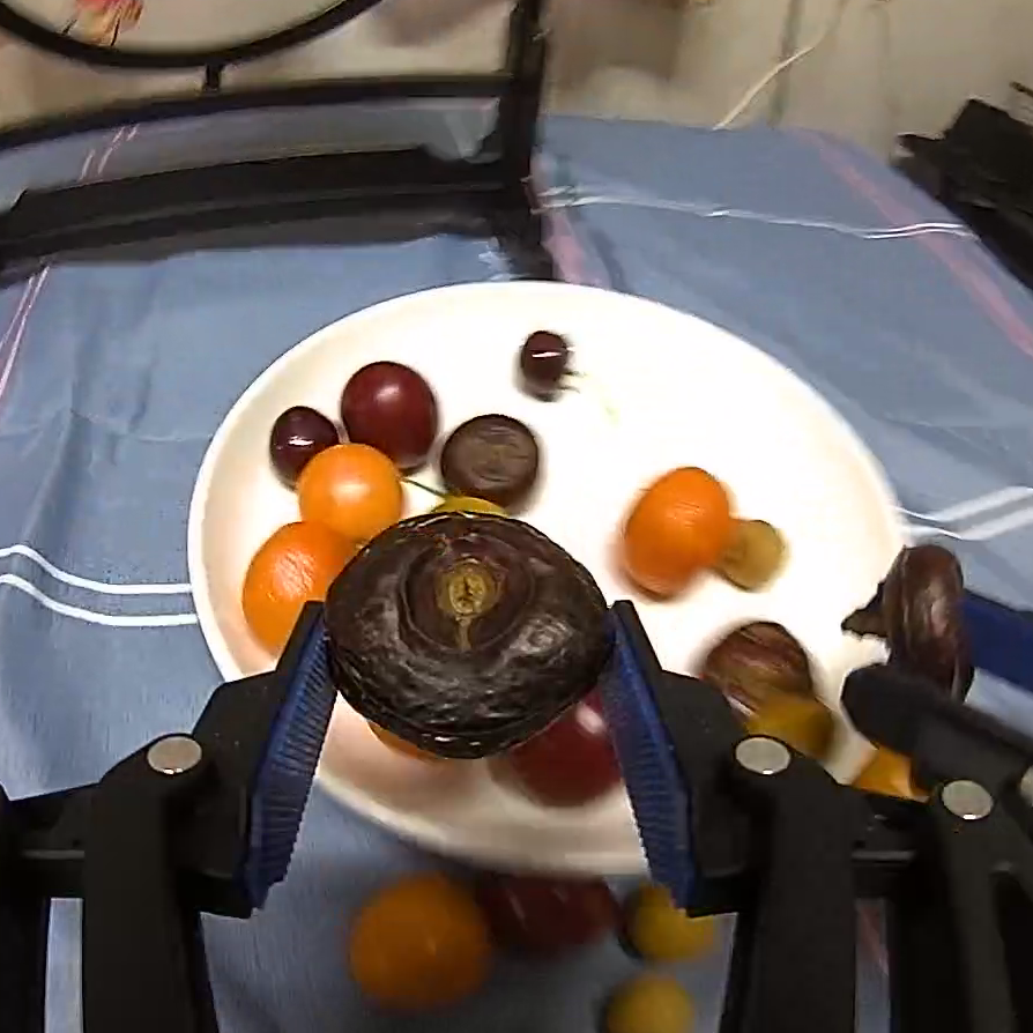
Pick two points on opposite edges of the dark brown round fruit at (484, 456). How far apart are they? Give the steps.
Physical size: about 3.5 cm
Edge pixels: (445, 444), (538, 473)
Size in the image = sqrt((538 - 445)^2 + (473 - 444)^2) = 97 px
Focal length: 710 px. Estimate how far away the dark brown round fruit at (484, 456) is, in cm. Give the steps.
Distance = focal length * physical size / size in the image = 710 * 3.5 / 97 = 25.6 cm
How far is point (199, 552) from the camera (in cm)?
20.9
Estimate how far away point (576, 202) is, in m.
0.48
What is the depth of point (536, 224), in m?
0.38
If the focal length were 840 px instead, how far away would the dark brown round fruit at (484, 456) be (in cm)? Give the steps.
Distance = focal length * physical size / size in the image = 840 * 3.5 / 97 = 30.3 cm
